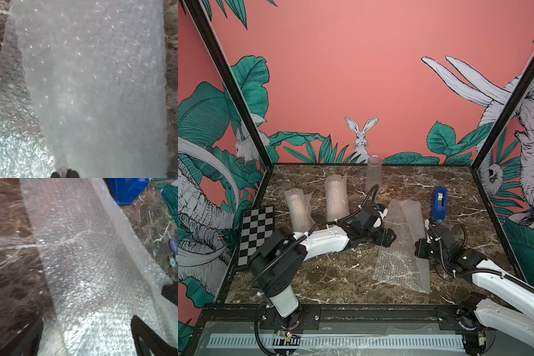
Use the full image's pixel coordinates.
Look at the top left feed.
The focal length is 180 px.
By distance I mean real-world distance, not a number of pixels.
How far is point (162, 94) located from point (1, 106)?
0.170 metres

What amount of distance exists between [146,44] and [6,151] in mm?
179

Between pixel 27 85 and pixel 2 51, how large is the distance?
0.057 metres

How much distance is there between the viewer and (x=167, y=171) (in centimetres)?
16.0

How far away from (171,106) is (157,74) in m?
0.027

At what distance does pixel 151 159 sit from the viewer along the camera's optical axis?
162 mm

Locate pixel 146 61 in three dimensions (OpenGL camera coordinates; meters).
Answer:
(0.050, 0.024, -0.169)

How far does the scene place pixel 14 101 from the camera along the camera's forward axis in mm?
197

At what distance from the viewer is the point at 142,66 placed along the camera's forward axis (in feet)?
0.554

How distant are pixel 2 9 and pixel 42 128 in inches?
6.05

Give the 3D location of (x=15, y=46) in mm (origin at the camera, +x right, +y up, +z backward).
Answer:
(-90, 49, -204)

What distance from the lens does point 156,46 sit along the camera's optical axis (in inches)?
6.66

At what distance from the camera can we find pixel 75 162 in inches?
6.58

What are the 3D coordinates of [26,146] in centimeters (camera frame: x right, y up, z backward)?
(-6.8, -5.7, -18.7)

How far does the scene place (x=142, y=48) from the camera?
0.557ft

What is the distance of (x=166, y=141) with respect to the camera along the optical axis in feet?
0.530

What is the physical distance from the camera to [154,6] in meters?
0.173
